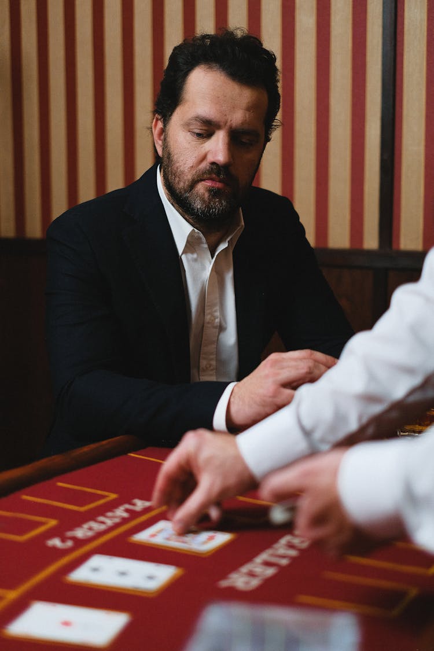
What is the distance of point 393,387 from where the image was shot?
1.17 m

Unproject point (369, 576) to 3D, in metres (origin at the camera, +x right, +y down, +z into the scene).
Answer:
(0.19, 0.32, 0.98)

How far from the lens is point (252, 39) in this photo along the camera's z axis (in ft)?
7.79

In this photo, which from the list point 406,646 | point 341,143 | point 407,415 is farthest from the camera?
point 341,143

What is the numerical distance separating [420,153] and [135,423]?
7.48 feet

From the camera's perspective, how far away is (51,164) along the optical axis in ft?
13.4

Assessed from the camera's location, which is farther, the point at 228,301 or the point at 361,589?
the point at 228,301

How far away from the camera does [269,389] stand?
161 cm

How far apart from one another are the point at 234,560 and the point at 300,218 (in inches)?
110

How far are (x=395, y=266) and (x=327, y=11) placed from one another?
3.85 ft

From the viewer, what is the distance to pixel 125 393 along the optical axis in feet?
5.64

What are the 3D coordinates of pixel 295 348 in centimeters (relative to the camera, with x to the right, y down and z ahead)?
(24, 7, 242)

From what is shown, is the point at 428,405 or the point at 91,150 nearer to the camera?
the point at 428,405

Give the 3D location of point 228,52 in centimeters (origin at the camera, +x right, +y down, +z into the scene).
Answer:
(3, -77, 220)

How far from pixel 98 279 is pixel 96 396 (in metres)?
0.39

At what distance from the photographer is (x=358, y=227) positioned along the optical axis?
3572 millimetres

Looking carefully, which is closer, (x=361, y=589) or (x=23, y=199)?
(x=361, y=589)

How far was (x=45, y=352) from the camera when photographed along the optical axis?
4.11 meters

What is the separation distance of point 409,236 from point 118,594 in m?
2.83

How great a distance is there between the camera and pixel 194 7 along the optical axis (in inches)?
146

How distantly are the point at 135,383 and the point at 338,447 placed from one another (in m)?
0.68

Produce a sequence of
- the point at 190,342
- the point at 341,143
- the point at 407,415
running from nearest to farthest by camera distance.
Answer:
the point at 407,415 → the point at 190,342 → the point at 341,143

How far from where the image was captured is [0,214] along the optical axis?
4.20 meters
